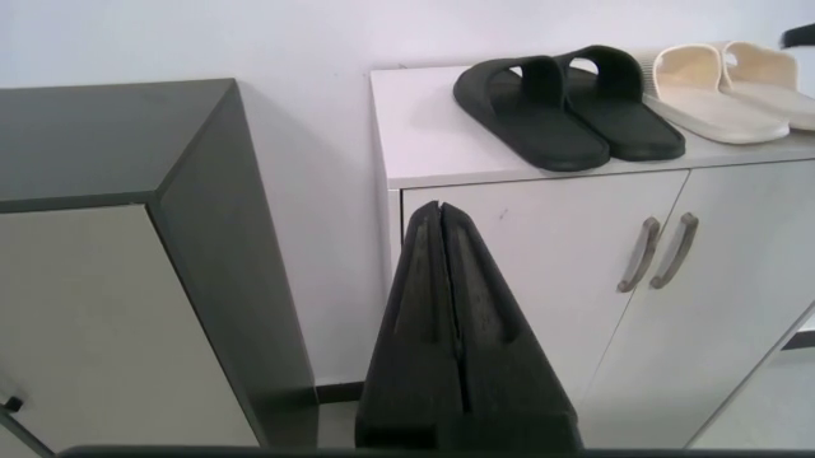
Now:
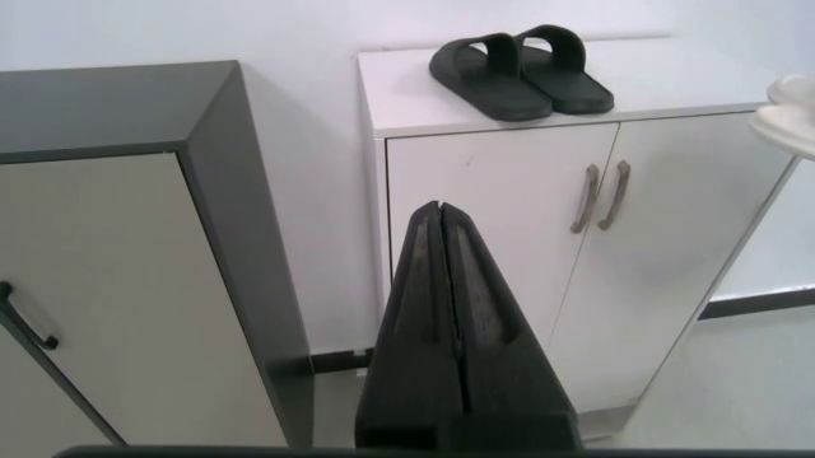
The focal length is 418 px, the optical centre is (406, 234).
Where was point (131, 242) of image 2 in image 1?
[99, 302]
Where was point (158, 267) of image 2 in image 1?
[133, 328]
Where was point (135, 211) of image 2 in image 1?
[101, 270]
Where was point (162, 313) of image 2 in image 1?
[140, 374]
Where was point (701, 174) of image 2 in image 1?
[782, 228]
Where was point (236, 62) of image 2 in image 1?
[232, 81]
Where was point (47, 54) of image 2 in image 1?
[25, 70]
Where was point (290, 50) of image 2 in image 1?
[295, 67]
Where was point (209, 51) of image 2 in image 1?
[204, 68]
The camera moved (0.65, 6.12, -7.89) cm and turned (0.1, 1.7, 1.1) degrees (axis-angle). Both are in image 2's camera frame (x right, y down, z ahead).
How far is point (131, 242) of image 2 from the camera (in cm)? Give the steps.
Same point in image 1: (99, 302)
Lens distortion: small
Without the rotation = (99, 302) rotated by (-0.1, -1.7, -1.1) degrees = (81, 310)
Parallax in y = 310 - 242 = 68 px
Pixels from centre = 310 - 234 = 76 px
Depth = (focal length * move down - pixels from centre * move ahead) / parallax = (418 * 6.12 - 76 * (-7.89)) / 68 = (2558.16 - (-599.64)) / 68 = 3157.8 / 68 = 46.4 cm
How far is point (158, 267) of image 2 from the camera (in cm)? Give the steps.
Same point in image 1: (133, 328)
Lens distortion: small
Without the rotation = (133, 328) rotated by (-0.1, -1.7, -1.1) degrees = (117, 336)
Parallax in y = 336 - 267 = 69 px
Pixels from centre = 336 - 234 = 102 px
Depth = (focal length * move down - pixels from centre * move ahead) / parallax = (418 * 6.12 - 102 * (-7.89)) / 69 = (2558.16 - (-804.78)) / 69 = 3362.94 / 69 = 48.7 cm
